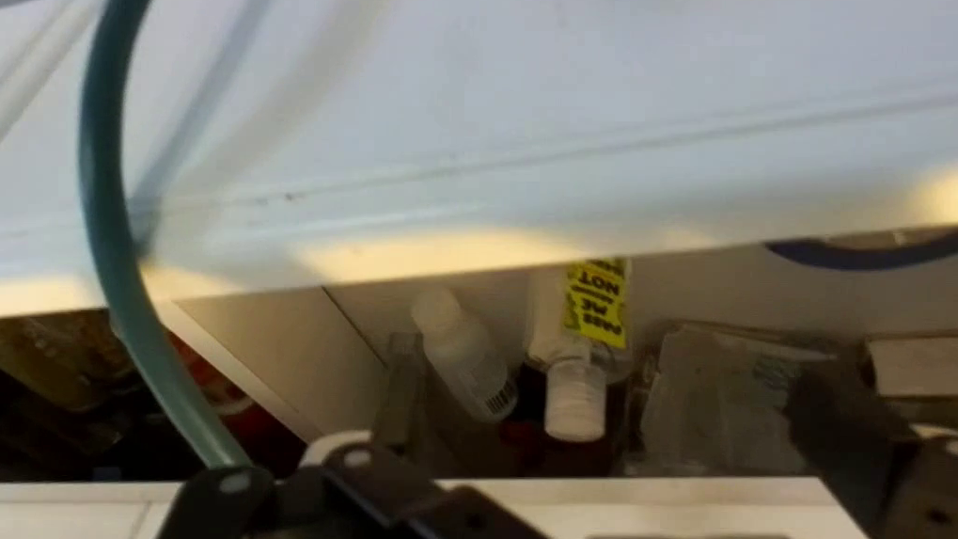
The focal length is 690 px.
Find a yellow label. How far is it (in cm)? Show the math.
Pixel: (594, 309)
Endpoints: (565, 304), (623, 304)
Size in the image = 623 - 565 = 58 px
Physical size ≈ 2.7 cm
Distance = focal length * physical size / size in the image = 690 * 2.7 / 58 = 32.1 cm
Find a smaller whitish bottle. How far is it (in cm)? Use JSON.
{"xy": [461, 349], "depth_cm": 35.2}
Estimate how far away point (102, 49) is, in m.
0.158
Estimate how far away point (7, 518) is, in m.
0.308
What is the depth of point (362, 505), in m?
0.103
